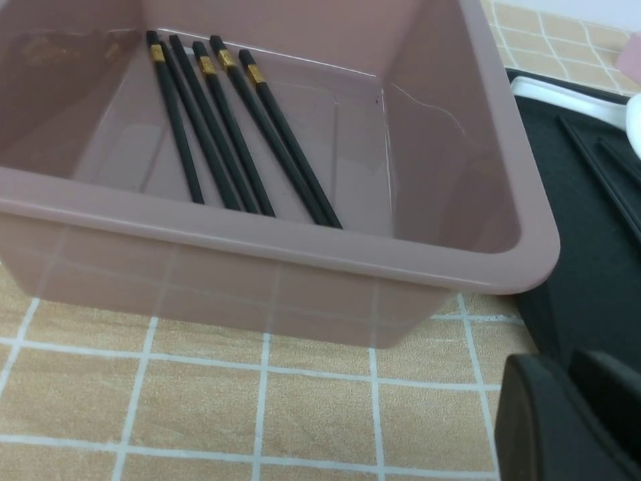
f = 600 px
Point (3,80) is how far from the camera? about 24.0 centimetres
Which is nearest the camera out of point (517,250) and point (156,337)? point (517,250)
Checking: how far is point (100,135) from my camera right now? about 32.7 centimetres
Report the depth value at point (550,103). about 45.8 centimetres
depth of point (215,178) about 32.2 centimetres
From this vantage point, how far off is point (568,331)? about 29.7 centimetres
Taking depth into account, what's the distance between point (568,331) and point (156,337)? about 19.6 centimetres
